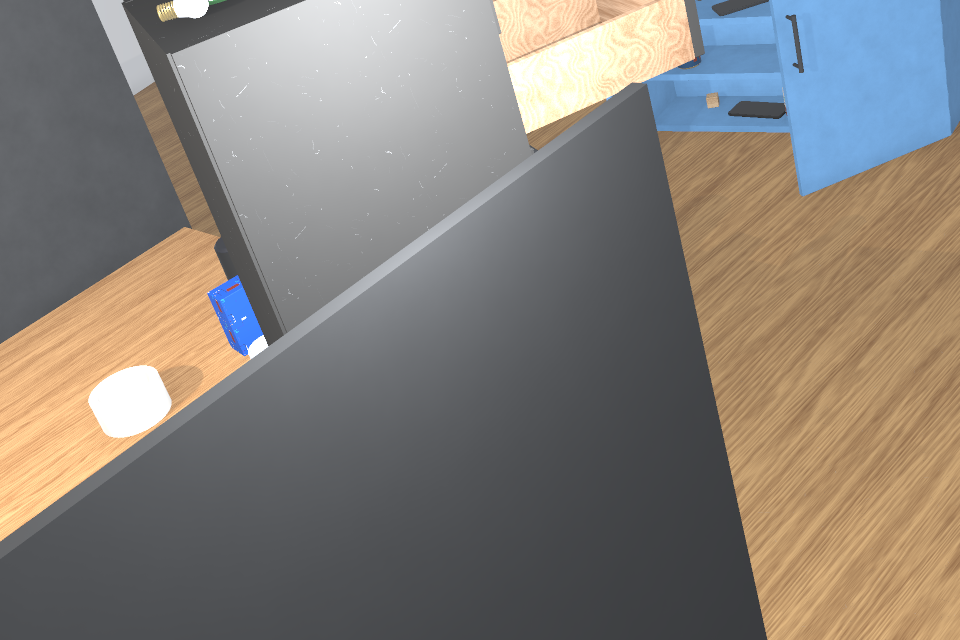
What's the depth to the spot at pixel x=474, y=180, in m? Return JSON.
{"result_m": 1.36}

The spot at pixel x=256, y=341 is how far from the camera, in m? Return JSON.
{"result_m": 1.75}

How far off is the spot at pixel x=623, y=54 from the bulb at x=182, y=9, in m? Return JSON.
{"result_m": 0.46}

The spot at pixel x=158, y=413 or the spot at pixel x=541, y=437: which one is nearer the camera? Return JSON.
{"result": "spot at pixel x=541, y=437"}

How far is the bulb at x=182, y=9 from me, looking through this camera, in m? Return JSON.
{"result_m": 1.25}

the depth at the spot at pixel x=475, y=393, in m? Return JSON.
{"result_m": 1.27}

How far off is the spot at pixel x=434, y=268 from whoever took this picture, in m? Return JSON.
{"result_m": 1.20}

What is the direct line distance between the spot at pixel x=541, y=437 and the spot at pixel x=474, y=180, in m? Return JSON.
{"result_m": 0.28}

